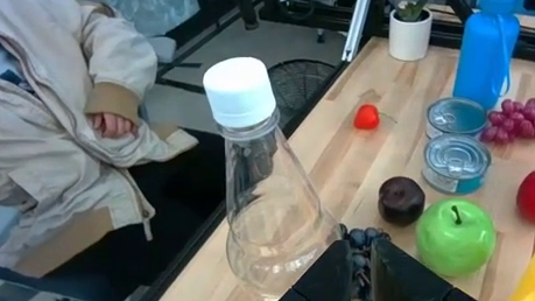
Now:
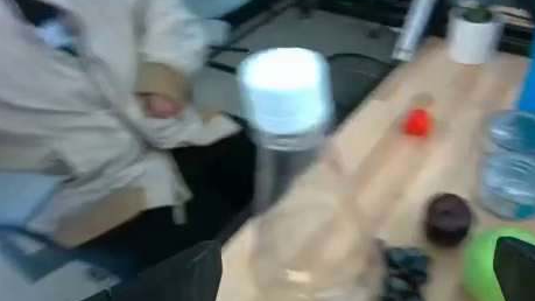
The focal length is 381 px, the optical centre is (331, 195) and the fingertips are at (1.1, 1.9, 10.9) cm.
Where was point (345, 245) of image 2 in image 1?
[306, 220]
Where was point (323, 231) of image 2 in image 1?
[286, 212]
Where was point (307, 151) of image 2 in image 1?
[262, 139]
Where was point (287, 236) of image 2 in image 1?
[256, 220]
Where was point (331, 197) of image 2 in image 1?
[291, 183]
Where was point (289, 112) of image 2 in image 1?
[245, 109]
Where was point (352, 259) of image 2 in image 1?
[312, 233]
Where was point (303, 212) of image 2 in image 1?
[268, 198]
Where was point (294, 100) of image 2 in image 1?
[248, 99]
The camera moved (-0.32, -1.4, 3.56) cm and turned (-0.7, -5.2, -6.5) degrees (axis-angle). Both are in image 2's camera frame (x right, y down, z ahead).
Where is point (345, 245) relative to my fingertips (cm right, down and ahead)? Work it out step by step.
Same point in image 1: (306, 220)
Lens distortion: small
Corrected for the turn = (306, 220) rotated by (0.7, 5.2, 6.5) degrees = (338, 214)
Parallax in y = 214 - 245 = -31 px
Pixels from centre = 214 - 195 = 19 px
Depth = (focal length * move down - pixels from centre * move ahead) / parallax = (381 * (-1.4) - 19 * 3.56) / (-31) = (-533.4 - 67.64) / (-31) = -601.04 / (-31) = 19.4 cm
Right of the camera = (x - centre x) * depth / focal length = (345 - 331) * 19.4 / 381 = 0.7 cm
Down from the camera = (y - centre y) * depth / focal length = (245 - 195) * 19.4 / 381 = 2.5 cm
Offset = (right, down, depth) - fingertips = (0.7, 2.5, 19.4) - (1.1, 1.9, 10.9) = (-0.4, 0.6, 8.5) cm
Between the fingers? no
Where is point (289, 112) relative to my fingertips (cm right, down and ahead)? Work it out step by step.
Same point in image 1: (245, 109)
Lens distortion: small
Corrected for the turn = (245, 109) rotated by (0.7, 5.2, 6.5) degrees = (291, 98)
Parallax in y = 98 - 112 = -14 px
Pixels from centre = 98 - 195 = -97 px
Depth = (focal length * move down - pixels from centre * move ahead) / parallax = (381 * (-1.4) - (-97) * 3.56) / (-14) = (-533.4 - (-345.32)) / (-14) = -188.08 / (-14) = 13.4 cm
Right of the camera = (x - centre x) * depth / focal length = (289 - 331) * 13.4 / 381 = -1.5 cm
Down from the camera = (y - centre y) * depth / focal length = (112 - 195) * 13.4 / 381 = -2.9 cm
Offset = (right, down, depth) - fingertips = (-1.5, -2.9, 13.4) - (1.1, 1.9, 10.9) = (-2.6, -4.8, 2.5) cm
Between the fingers? no
